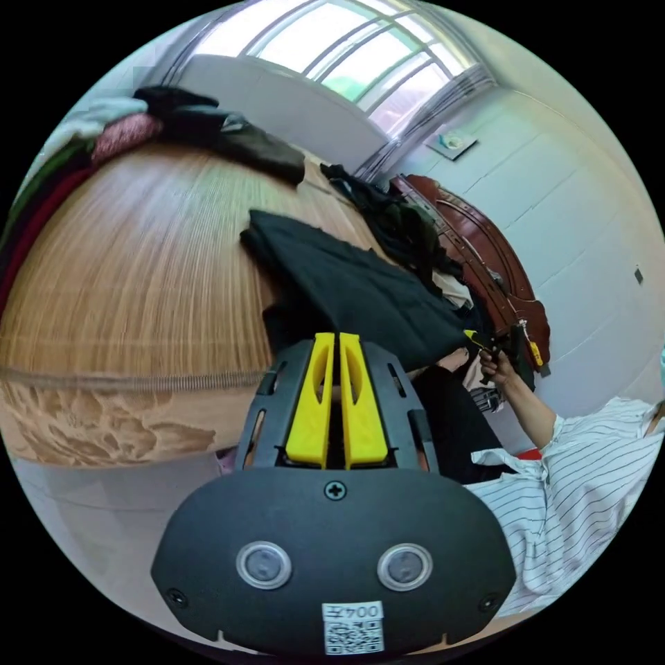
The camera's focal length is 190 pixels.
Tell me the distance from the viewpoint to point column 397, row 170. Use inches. around 79.4 in
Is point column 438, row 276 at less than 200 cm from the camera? yes
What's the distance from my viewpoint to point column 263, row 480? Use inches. around 1.9 in
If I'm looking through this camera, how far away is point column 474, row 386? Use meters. around 1.072 m
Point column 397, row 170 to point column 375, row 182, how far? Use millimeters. around 358 mm
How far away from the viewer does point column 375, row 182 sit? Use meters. around 2.223 m
